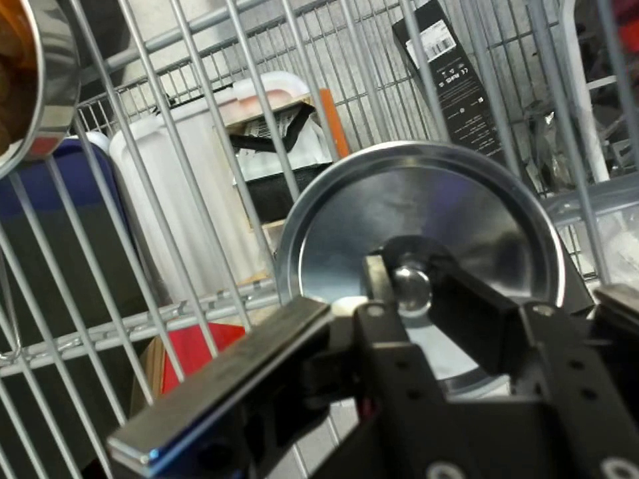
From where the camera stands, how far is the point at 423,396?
89 mm

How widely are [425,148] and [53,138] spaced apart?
5.84 inches

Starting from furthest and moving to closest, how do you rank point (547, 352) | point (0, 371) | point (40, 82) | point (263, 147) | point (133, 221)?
point (133, 221), point (263, 147), point (0, 371), point (40, 82), point (547, 352)

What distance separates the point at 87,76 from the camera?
206mm

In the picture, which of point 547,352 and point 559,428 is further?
point 547,352

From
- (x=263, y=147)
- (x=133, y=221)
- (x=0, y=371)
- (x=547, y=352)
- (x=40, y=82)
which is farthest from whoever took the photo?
(x=133, y=221)

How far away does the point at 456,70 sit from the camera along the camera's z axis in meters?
0.59

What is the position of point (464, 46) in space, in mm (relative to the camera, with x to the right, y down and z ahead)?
(177, -235, 591)

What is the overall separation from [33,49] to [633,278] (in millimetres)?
665

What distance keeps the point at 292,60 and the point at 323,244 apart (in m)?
0.64

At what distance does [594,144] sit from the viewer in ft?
1.90

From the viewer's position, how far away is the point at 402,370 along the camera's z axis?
0.10 m

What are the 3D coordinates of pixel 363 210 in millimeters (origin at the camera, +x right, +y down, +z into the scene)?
(17, -11, 188)

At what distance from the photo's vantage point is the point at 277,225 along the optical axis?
0.57 meters

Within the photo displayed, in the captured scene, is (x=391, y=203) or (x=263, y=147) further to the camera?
(x=263, y=147)

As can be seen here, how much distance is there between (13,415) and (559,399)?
0.27 m

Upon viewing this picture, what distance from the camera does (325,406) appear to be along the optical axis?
0.12 metres

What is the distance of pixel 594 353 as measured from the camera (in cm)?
10.1

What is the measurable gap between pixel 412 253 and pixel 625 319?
0.243 ft

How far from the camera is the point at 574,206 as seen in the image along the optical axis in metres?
0.18

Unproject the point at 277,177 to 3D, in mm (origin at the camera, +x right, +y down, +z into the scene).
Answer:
(-46, -69, 549)

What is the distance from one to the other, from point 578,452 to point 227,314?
0.16 m
